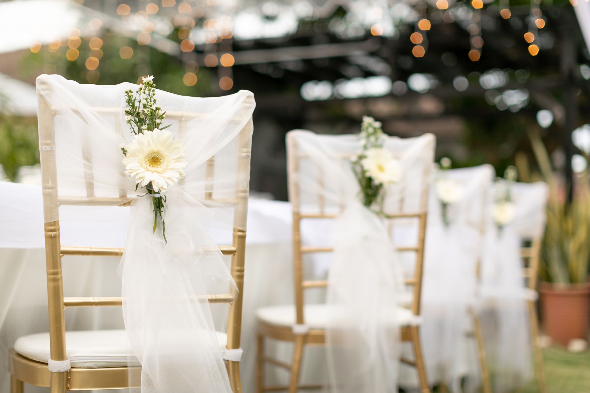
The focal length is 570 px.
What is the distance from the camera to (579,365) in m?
3.44

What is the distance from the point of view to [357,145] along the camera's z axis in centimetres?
193

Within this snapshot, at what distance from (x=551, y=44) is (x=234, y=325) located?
6.18 m

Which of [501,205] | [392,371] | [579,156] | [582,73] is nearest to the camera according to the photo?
[392,371]

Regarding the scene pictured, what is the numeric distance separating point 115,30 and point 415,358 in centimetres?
580

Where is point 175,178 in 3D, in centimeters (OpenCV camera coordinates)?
(-26, -4, 123)

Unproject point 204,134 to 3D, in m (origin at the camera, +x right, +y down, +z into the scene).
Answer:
(-0.21, -0.14, 1.31)

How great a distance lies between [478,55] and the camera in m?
6.05

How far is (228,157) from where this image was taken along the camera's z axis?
138 cm

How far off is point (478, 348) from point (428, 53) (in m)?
4.85

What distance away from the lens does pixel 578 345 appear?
3.93 metres

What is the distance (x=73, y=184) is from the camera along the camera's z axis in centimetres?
125

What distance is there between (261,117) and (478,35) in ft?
11.6

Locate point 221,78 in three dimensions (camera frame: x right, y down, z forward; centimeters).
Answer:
(-96, -155, 746)

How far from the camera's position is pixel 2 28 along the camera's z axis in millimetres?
5773

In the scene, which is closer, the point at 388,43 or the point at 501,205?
the point at 501,205

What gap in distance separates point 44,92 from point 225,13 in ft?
17.2

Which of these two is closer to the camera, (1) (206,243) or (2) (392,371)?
(1) (206,243)

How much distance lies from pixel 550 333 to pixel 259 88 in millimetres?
5241

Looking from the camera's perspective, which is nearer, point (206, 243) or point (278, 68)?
point (206, 243)

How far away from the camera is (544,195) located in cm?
312

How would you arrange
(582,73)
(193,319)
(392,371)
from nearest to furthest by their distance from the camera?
(193,319), (392,371), (582,73)

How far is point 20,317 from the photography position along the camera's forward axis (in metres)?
1.57
